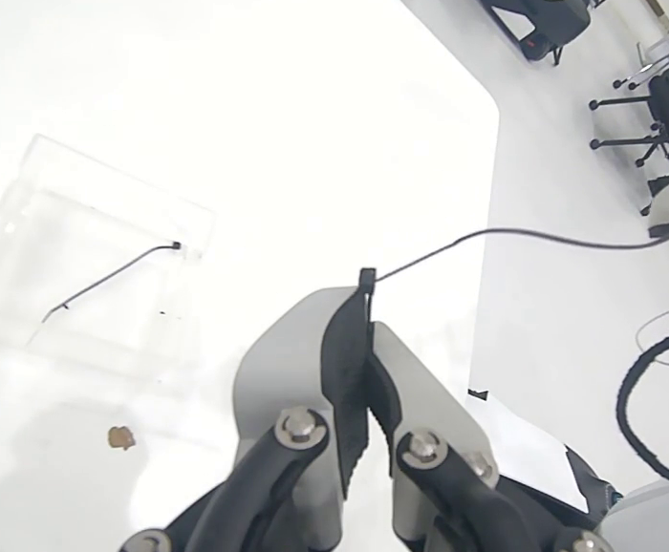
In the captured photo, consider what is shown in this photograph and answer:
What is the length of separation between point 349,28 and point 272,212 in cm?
26.0

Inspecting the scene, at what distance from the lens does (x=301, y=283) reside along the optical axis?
33.6 centimetres

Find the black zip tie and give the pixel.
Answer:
[429, 255]

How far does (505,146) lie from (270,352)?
2174 mm

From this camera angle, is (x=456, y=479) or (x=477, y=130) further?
(x=477, y=130)

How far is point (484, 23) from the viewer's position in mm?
2325

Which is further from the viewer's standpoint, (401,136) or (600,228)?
(600,228)

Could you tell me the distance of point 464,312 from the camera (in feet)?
1.415

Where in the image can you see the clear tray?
[16, 250]

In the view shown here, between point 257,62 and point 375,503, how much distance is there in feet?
1.175

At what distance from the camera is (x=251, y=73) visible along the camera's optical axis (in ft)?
1.270

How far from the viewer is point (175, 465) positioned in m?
0.244

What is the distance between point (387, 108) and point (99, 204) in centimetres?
30.7

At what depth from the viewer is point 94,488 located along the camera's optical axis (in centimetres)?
21.9

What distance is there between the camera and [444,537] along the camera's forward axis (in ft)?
0.243

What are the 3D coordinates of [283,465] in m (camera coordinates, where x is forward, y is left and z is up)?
(0.079, 0.009, -0.034)

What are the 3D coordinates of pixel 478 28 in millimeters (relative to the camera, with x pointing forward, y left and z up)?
(2274, -696, 1202)

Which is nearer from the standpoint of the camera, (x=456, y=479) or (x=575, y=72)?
(x=456, y=479)

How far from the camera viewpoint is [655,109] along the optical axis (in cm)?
284.4
